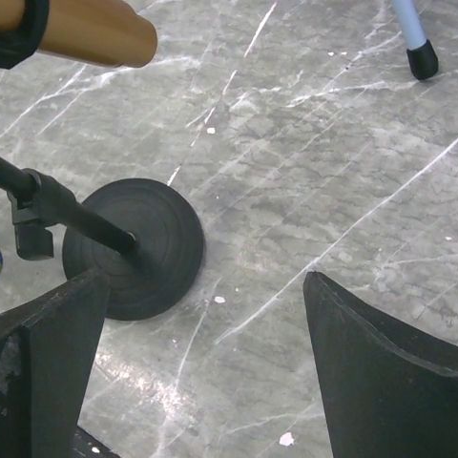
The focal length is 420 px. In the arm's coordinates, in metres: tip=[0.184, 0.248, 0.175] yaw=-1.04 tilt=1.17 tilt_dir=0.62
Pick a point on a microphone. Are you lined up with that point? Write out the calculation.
Microphone: at (46, 29)
Going straight down, the gripper lands at: (261, 315)
Gap right in the image ≈ -0.045 m
Gap up in the image ≈ 0.081 m
Image right, in the arm's axes = (cos(yaw), sin(yaw)) = (cos(-1.04), sin(-1.04)) = (0.506, -0.862)
Image up, in the arm's axes = (-sin(yaw), cos(yaw)) = (0.862, 0.506)
Move = gap right × image right + gap up × image up = -0.045 × (0.506, -0.862) + 0.081 × (0.862, 0.506) = (0.047, 0.080) m
Target = tip + move = (0.184, 0.248) + (0.047, 0.080) = (0.231, 0.328) m
Length of the move = √(0.047² + 0.080²) = 0.093 m
Lined up (within 0.02 m)? 0.093 ≥ 0.02, so no
